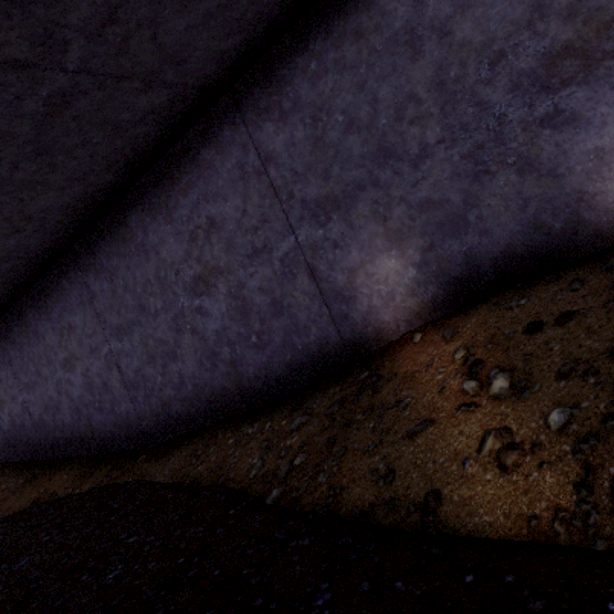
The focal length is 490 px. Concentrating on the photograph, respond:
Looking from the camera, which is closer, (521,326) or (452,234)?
(521,326)

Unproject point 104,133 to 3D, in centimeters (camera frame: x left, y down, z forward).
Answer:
(198, -170, 446)

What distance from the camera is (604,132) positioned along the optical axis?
3.33m

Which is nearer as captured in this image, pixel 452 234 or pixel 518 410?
pixel 518 410

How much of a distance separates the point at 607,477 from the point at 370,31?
347cm

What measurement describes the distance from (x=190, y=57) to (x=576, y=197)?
312cm

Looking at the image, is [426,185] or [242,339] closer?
[426,185]

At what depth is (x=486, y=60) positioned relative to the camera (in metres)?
3.56

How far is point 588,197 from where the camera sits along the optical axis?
137 inches

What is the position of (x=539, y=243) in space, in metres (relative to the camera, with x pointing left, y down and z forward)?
(-1.60, -0.46, 3.69)

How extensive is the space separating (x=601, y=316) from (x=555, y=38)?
190 cm

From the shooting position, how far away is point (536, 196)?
362cm

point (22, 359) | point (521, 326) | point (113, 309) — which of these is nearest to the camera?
point (521, 326)

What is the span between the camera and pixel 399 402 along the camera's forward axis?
3386 mm

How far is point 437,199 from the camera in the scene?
3.99 m

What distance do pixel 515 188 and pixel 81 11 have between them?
319 cm

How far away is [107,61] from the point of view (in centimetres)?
350

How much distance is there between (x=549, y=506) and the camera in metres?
2.11

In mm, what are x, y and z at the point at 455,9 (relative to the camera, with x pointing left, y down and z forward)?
(-1034, -2125, 3574)

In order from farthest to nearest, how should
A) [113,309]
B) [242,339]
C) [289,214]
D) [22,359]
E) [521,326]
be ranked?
[22,359] → [113,309] → [242,339] → [289,214] → [521,326]

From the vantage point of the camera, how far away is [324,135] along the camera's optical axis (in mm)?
4369

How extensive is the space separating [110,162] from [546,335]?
4470 millimetres

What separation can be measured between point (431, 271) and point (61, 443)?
26.5 feet
